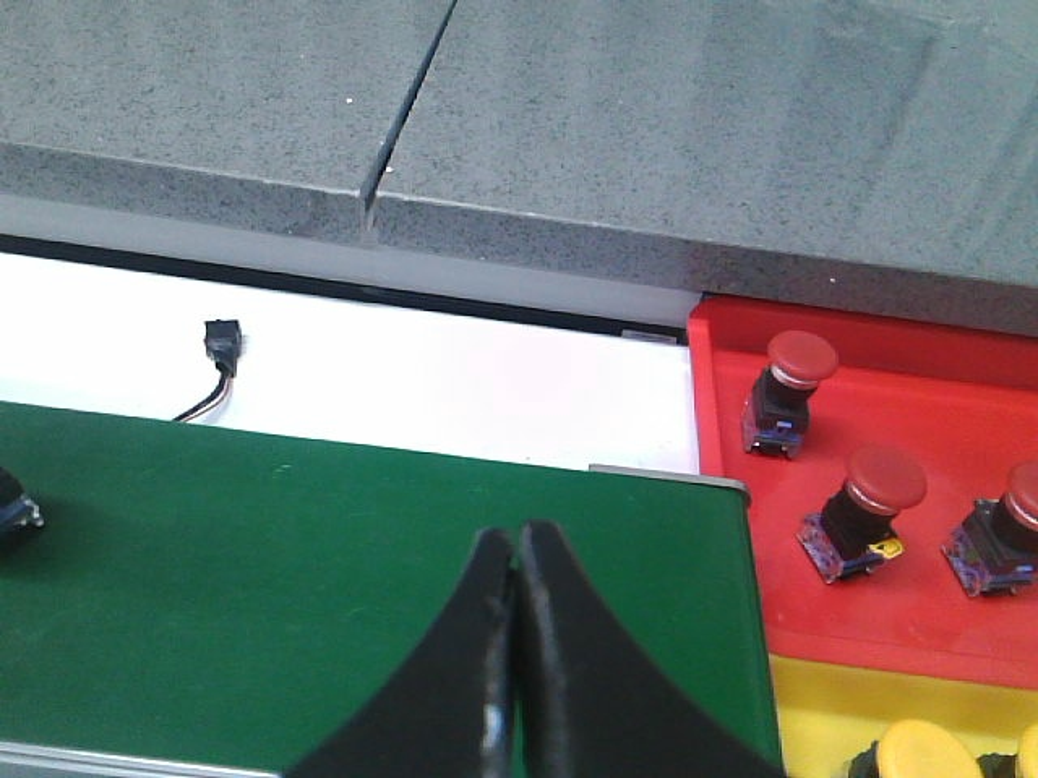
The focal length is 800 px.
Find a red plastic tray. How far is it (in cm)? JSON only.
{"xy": [943, 393], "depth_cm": 53.9}
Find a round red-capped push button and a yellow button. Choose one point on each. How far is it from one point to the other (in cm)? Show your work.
Round red-capped push button: at (884, 477), depth ≈ 38.4 cm
Yellow button: at (917, 749), depth ≈ 29.6 cm
Gap in the image plane ≈ 9.3 cm
Depth gap = 38.4 − 29.6 = 8.8 cm
Total distance = √(gap in the image plane² + depth gap²) = √(9.3² + 8.8²) = 12.8 cm
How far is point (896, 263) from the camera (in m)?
0.48
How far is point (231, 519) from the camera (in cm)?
34.8
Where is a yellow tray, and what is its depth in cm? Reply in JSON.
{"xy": [834, 705], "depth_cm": 37.7}
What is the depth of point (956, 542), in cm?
43.7
